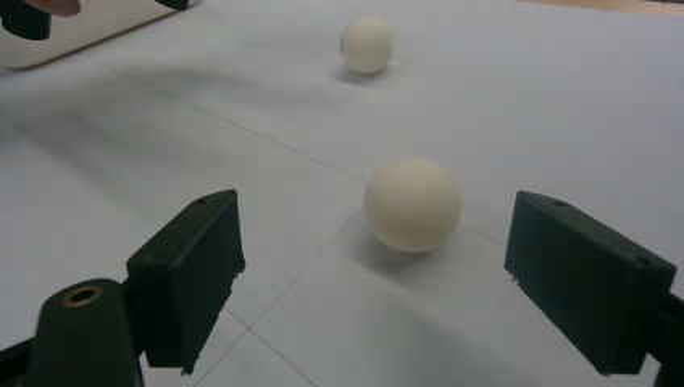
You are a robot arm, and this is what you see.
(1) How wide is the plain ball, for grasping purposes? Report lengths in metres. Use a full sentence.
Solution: Edge to edge, the plain ball spans 0.04 m.
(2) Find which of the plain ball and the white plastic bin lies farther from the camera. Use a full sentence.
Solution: Given the plain ball and the white plastic bin, the farther one from the lens is the white plastic bin.
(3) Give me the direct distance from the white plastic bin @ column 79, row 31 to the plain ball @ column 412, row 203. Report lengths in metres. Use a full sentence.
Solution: The distance from the white plastic bin to the plain ball is 0.41 m.
